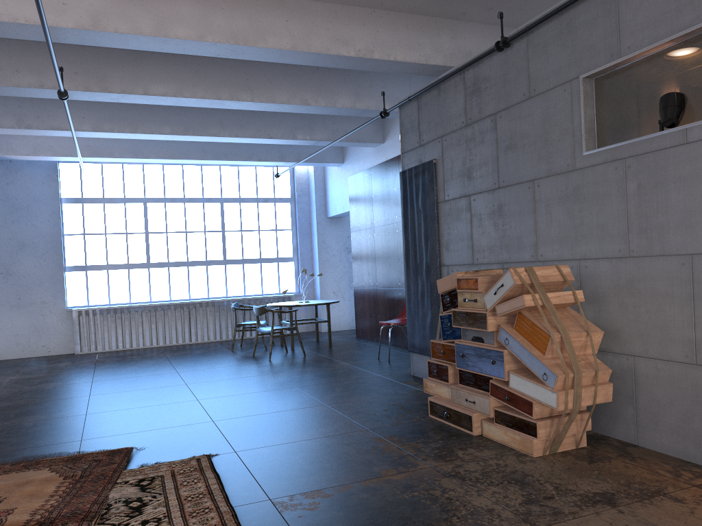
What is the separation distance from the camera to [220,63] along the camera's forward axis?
7323 millimetres

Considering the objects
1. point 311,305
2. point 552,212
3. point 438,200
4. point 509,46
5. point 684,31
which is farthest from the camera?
point 311,305

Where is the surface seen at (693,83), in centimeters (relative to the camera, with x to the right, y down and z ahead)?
(201, -123, 386)

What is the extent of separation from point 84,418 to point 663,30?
19.7 ft

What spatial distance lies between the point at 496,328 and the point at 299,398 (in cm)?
270

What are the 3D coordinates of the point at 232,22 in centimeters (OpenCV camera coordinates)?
(-133, -233, 557)

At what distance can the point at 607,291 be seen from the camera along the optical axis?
14.7 ft

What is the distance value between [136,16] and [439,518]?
4727 millimetres

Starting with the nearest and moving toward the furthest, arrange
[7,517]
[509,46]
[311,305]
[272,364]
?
[7,517] → [509,46] → [272,364] → [311,305]

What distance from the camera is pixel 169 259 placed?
1246cm

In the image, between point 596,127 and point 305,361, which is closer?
point 596,127

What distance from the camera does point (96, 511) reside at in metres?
3.48

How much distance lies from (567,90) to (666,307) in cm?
187

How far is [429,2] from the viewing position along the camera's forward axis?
6.05 m

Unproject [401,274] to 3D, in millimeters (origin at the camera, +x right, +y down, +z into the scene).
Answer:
(402, -32, 9953)

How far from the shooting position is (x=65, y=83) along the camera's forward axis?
6654 mm

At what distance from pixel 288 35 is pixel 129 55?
2292 mm

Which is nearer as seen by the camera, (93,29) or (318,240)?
(93,29)

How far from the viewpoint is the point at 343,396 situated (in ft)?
21.1

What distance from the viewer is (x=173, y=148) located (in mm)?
10867

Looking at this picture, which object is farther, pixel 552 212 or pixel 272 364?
pixel 272 364

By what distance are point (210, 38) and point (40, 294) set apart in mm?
8041

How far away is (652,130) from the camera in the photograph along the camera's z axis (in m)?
4.16
